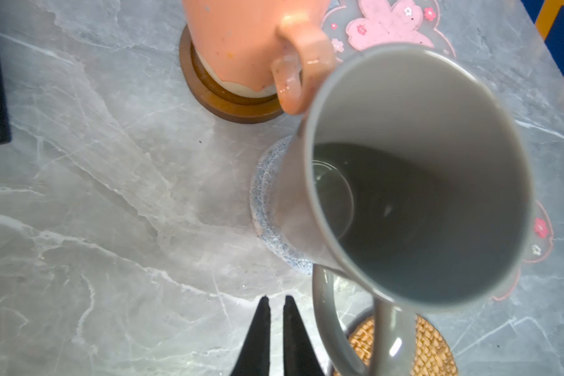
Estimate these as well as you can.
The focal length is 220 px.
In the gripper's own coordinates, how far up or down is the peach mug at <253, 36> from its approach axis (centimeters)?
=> 10.2 up
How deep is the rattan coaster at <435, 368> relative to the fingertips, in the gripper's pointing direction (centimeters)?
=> 3.0
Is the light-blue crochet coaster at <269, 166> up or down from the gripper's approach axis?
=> up
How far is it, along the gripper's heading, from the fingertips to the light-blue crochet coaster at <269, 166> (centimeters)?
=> 10.7
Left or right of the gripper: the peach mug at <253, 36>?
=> left
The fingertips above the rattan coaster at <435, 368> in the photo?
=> yes
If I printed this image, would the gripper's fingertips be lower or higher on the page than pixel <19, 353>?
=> higher
